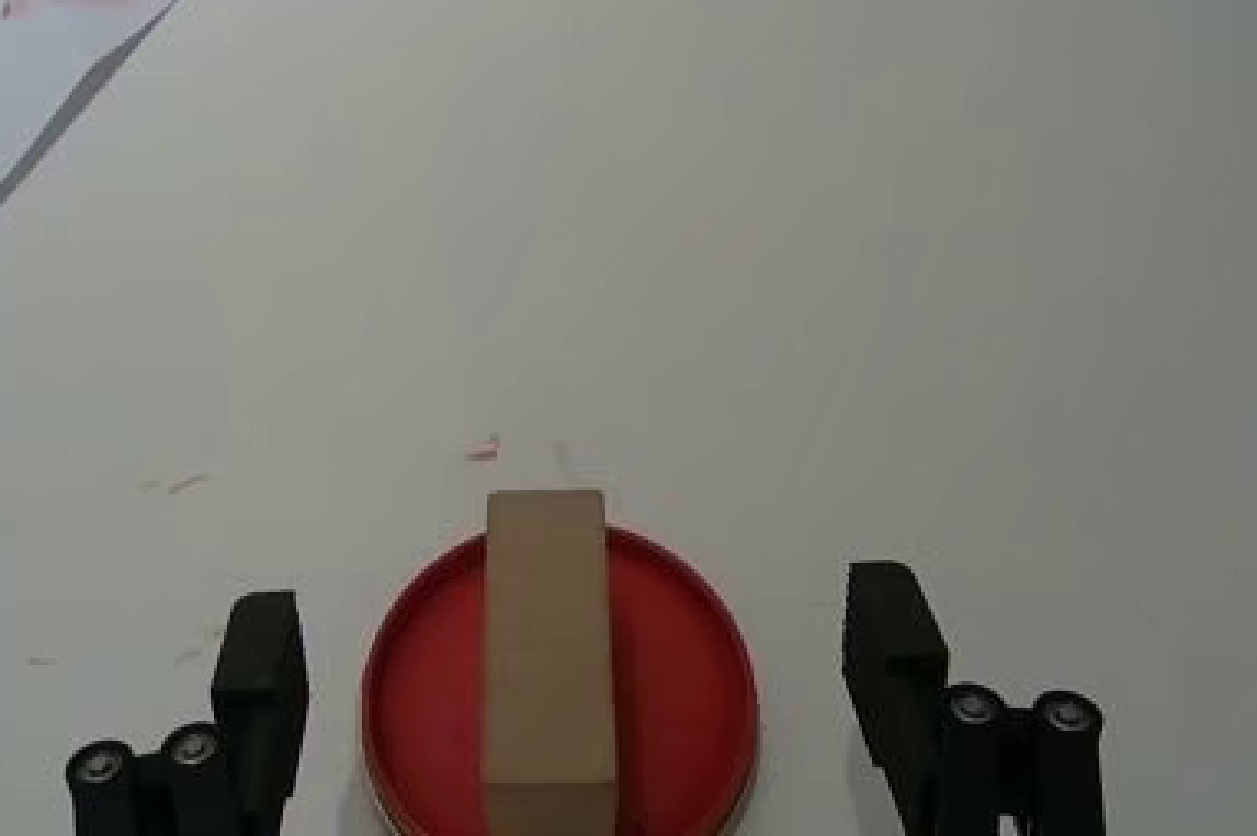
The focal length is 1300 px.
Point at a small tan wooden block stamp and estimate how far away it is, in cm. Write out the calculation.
Location: (544, 673)
Endpoints: (485, 676), (613, 676)
Span in the image = 613 - 485 = 128 px
True span ~ 1.8 cm
Depth = focal length * true span / span in the image = 1300 * 1.8 / 128 = 18.3 cm
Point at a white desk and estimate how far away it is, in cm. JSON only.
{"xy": [1038, 222], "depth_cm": 29.1}
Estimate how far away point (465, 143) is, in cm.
30.5
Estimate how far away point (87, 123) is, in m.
0.308
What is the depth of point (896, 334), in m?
0.269
